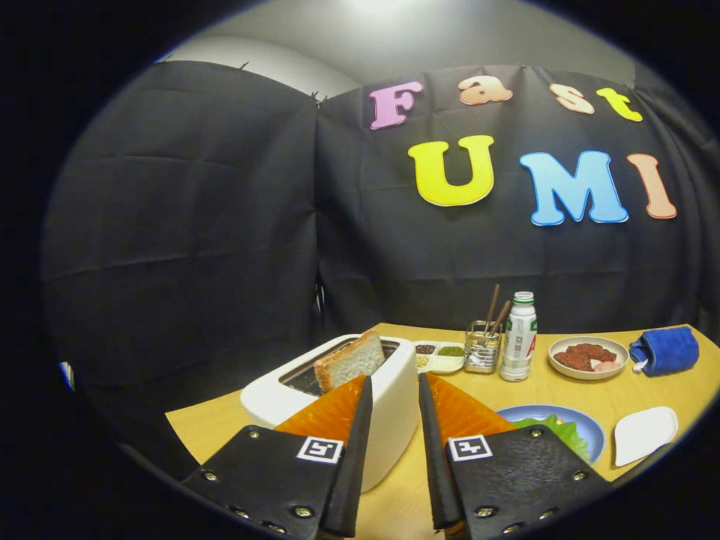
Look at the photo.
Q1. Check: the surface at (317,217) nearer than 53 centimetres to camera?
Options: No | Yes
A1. No

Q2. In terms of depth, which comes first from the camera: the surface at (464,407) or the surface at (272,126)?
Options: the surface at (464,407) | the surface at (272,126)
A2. the surface at (464,407)

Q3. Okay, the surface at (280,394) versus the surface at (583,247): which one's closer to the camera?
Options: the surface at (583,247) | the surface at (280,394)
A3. the surface at (280,394)

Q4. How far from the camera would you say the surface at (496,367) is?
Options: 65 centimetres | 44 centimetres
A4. 44 centimetres

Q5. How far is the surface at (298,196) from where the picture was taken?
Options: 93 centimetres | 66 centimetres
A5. 93 centimetres

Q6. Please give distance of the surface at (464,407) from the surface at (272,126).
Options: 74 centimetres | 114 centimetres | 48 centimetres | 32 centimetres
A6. 114 centimetres

